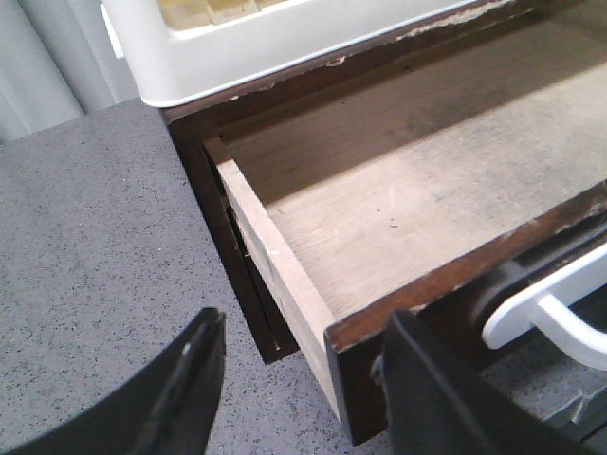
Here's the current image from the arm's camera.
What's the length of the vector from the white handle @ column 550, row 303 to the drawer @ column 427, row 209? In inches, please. ~4.5 in
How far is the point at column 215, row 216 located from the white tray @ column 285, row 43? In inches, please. ~3.7 in
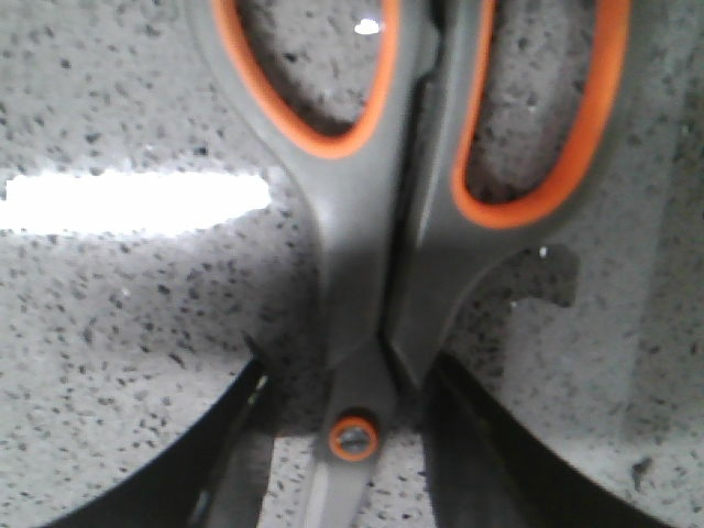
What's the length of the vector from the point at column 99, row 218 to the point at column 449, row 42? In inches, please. ~3.0 in
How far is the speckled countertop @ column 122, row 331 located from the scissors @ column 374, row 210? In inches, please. ~2.5 in
